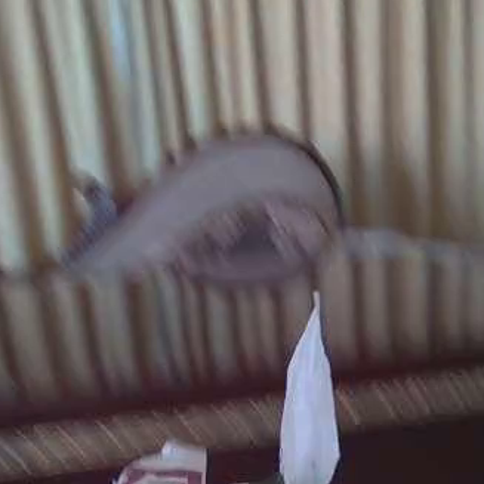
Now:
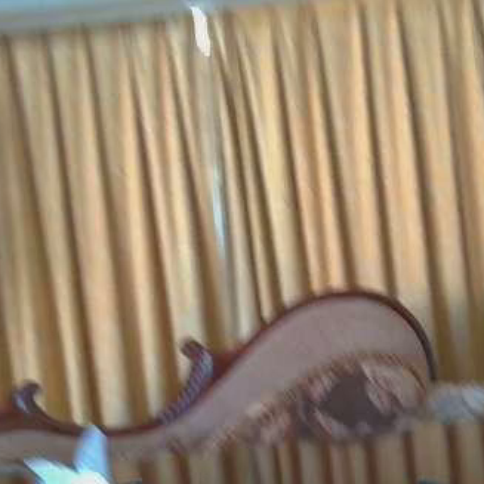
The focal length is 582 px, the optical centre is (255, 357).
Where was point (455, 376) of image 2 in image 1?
[363, 221]
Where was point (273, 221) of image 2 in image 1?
[181, 45]
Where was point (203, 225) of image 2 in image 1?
[102, 44]
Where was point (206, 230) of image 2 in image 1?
[105, 50]
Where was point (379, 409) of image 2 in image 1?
[283, 253]
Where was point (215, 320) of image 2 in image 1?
[117, 155]
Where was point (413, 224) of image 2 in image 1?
[333, 59]
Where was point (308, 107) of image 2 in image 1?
out of view
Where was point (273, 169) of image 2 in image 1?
out of view
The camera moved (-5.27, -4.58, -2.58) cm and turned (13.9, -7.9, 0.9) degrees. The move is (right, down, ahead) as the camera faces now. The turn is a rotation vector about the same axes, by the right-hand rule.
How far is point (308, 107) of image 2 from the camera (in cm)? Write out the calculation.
Match in image 1: out of view, so can't triangulate
Estimated depth ~ 250.5 cm
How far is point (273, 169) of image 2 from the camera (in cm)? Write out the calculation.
Match in image 1: out of view, so can't triangulate
Estimated depth ~ 250.5 cm
